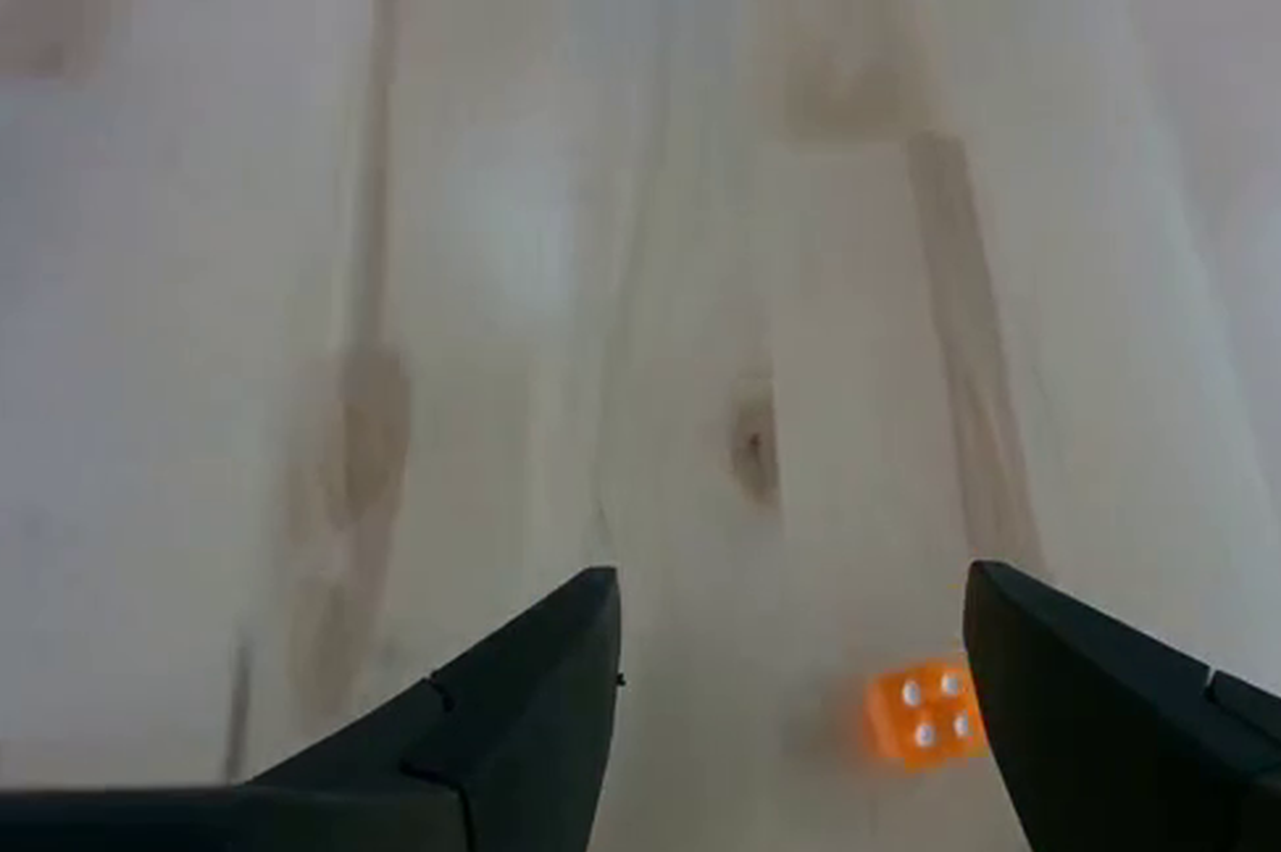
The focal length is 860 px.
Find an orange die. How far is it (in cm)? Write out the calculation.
Position in the image: (921, 698)
Edge pixels: (911, 669), (935, 763)
Apparent size = sqrt((935 - 911)^2 + (763 - 669)^2) = 97 px
Actual size: about 1.5 cm
Depth = focal length * actual size / apparent size = 860 * 1.5 / 97 = 13.3 cm
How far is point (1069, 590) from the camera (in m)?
0.148
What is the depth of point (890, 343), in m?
0.164
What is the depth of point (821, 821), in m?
0.132
